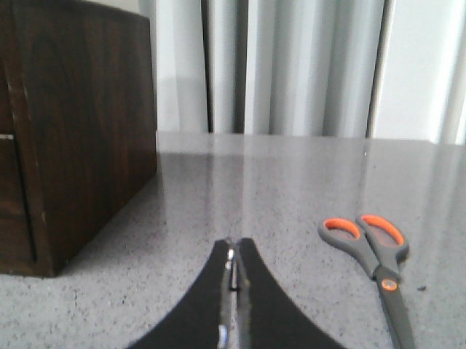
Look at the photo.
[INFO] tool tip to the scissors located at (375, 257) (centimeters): 22.4
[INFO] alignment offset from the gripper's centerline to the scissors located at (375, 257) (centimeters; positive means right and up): (11.9, -10.7)
